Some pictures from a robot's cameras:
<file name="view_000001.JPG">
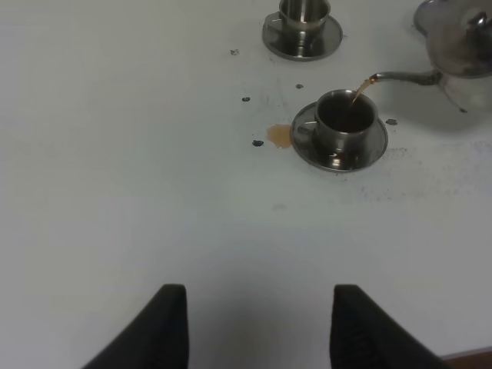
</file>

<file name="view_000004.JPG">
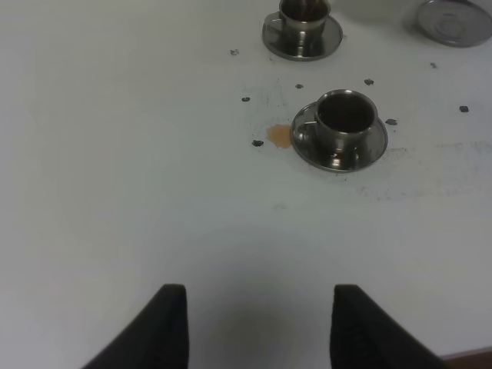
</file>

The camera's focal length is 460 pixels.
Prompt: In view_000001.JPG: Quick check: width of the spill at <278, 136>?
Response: approximately 2.3 centimeters

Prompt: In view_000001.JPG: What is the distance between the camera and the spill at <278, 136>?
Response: approximately 46.1 centimeters

